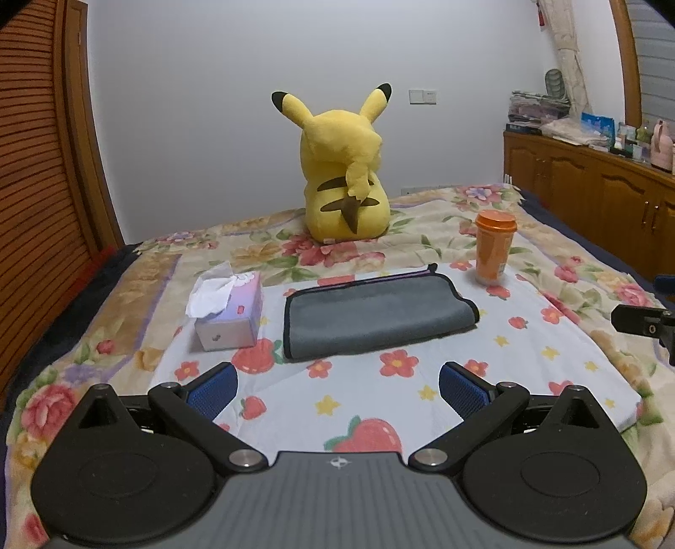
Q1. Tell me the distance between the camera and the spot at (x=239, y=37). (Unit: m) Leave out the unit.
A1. 1.23

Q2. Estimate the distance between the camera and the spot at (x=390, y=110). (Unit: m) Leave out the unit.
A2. 1.59

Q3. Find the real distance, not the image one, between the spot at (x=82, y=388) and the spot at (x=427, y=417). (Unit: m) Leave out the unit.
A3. 0.53

